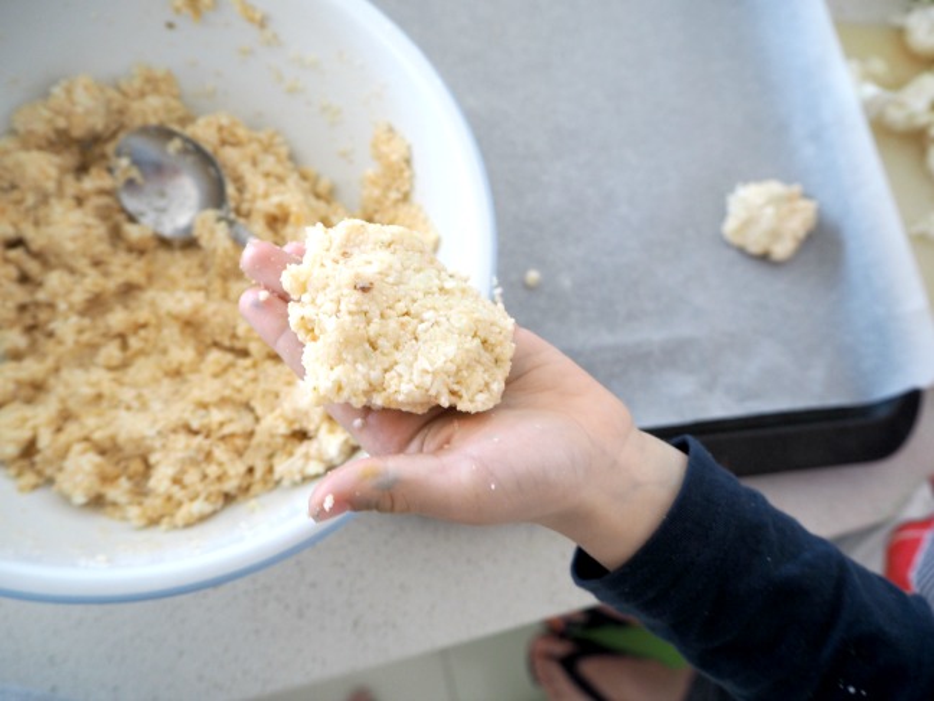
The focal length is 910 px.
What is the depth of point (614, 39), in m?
0.467
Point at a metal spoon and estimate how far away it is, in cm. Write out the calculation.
Position in the image: (173, 183)
Edges: (123, 137), (245, 244)
Size in the image = √((245 − 123)² + (244 − 137)²) = 162 px
True size ≈ 6.4 cm
Depth = focal length × true size / size in the image = 910 × 6.4 / 162 = 36.0 cm
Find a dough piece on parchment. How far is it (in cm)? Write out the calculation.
Position in the image: (768, 218)
Edges: (725, 219), (816, 219)
Size in the image = 816 − 725 = 91 px
True size ≈ 4.4 cm
Depth = focal length × true size / size in the image = 910 × 4.4 / 91 = 44.0 cm
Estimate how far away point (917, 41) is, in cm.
50.6
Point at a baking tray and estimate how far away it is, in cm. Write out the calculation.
Position in the image: (804, 436)
Edges: (652, 433), (914, 424)
Size in the image = √((914 − 652)² + (433 − 424)²) = 262 px
True size ≈ 11.9 cm
Depth = focal length × true size / size in the image = 910 × 11.9 / 262 = 41.3 cm
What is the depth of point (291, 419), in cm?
33.2
